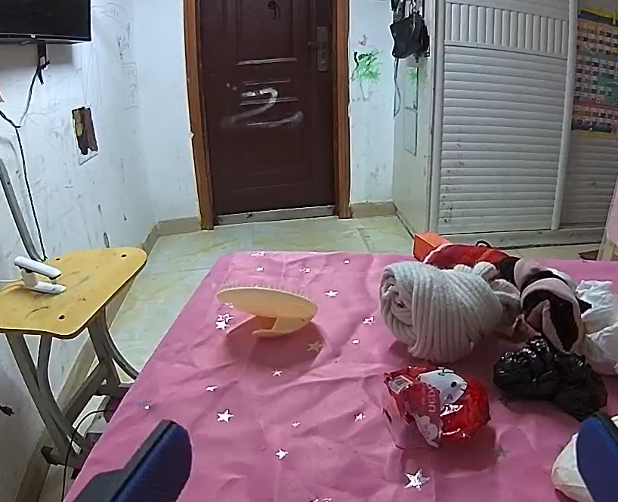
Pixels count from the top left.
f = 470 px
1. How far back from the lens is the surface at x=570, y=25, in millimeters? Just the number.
1826
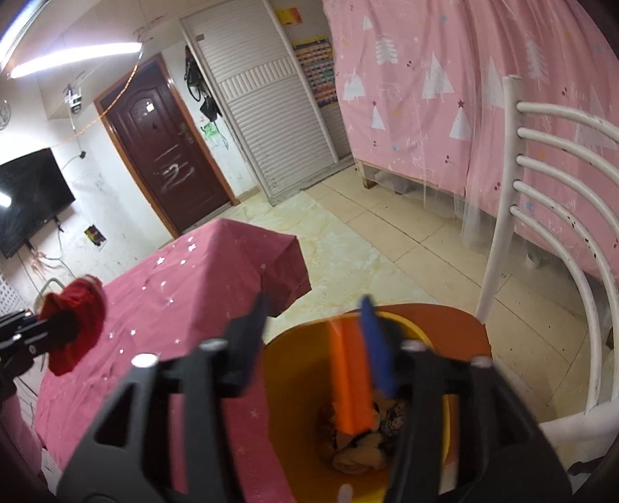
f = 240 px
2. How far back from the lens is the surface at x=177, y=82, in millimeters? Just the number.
1743
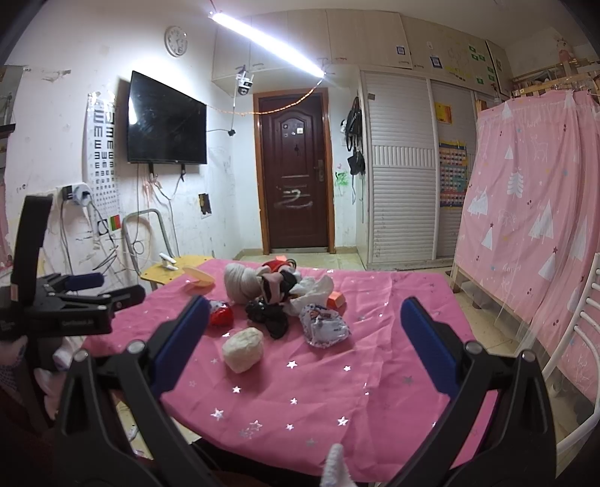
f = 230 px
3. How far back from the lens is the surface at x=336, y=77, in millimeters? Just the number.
1981
